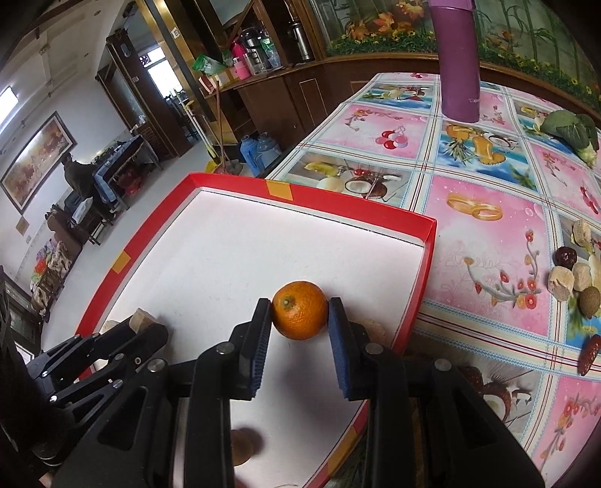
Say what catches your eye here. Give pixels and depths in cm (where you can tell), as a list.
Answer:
- green vegetable [571,131]
- tray floor [233,255]: 18.5 cm
- red date [590,355]
- purple bottle [458,60]

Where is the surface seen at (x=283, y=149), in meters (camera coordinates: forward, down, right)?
(1.554, -0.700, -0.101)

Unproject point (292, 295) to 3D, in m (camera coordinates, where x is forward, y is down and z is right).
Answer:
(0.115, 0.024, -0.003)

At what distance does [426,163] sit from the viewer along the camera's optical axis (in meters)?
0.200

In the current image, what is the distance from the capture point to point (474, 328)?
0.341 feet

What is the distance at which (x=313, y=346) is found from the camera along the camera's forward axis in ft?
0.417

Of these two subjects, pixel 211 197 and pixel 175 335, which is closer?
pixel 175 335

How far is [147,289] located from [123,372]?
119mm

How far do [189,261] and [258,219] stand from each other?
0.076 metres

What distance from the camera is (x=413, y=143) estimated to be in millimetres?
227

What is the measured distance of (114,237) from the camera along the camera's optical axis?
2.281 meters

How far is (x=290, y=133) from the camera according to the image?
4.605 feet

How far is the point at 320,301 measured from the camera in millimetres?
116

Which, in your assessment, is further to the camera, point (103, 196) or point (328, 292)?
point (103, 196)

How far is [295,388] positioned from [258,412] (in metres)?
0.028

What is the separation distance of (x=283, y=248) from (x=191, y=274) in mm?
84

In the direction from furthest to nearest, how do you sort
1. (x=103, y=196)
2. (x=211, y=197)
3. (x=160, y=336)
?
(x=103, y=196) > (x=211, y=197) > (x=160, y=336)

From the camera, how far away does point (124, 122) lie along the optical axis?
3.111 m
